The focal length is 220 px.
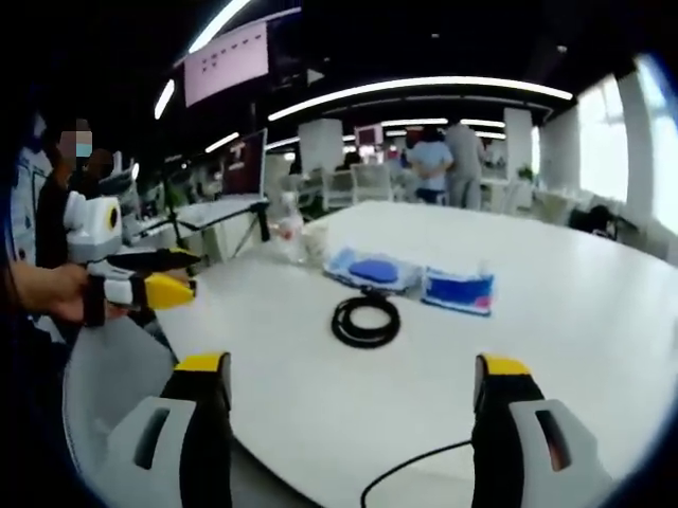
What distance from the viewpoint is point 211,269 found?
57.7cm

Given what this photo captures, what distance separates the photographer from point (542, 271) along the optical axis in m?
0.418

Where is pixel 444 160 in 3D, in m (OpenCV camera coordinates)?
(1.116, -1.158, 2.308)

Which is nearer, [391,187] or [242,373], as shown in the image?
[242,373]

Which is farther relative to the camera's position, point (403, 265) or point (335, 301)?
point (403, 265)

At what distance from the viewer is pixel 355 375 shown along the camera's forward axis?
0.255m

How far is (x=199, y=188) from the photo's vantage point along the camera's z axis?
13.902 ft

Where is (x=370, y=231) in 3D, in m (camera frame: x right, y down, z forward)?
(0.071, -0.093, 0.770)

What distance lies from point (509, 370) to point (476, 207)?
2966 mm

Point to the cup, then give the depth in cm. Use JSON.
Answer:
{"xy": [315, 241], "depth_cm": 51.6}

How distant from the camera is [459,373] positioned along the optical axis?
23.4 centimetres

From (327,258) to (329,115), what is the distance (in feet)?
19.398

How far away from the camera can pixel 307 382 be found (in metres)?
0.247

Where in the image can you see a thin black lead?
(413, 471)

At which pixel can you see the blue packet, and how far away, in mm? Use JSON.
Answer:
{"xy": [458, 289], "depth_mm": 362}

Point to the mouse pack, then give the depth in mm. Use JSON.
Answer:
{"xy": [371, 270], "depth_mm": 480}

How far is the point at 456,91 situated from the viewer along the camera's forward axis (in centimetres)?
356.7

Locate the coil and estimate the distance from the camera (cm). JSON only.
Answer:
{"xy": [366, 318], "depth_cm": 35.8}

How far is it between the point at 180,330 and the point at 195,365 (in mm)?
372

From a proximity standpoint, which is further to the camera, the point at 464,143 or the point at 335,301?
the point at 464,143

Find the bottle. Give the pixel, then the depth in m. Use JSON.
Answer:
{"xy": [284, 228], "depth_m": 0.534}

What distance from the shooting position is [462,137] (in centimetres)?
210.5

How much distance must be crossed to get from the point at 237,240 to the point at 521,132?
6.056m
